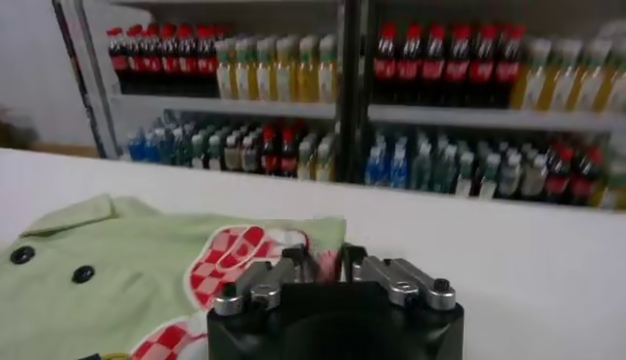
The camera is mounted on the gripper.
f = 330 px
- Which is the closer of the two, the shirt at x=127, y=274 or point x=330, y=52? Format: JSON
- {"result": "shirt at x=127, y=274"}
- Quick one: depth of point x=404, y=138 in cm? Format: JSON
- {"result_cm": 122.0}
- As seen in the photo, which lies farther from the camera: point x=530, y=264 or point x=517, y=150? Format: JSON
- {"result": "point x=517, y=150"}
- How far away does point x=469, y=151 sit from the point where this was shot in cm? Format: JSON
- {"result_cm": 110.6}
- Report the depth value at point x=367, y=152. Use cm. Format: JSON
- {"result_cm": 119.0}
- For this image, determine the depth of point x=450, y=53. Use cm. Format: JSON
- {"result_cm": 97.9}
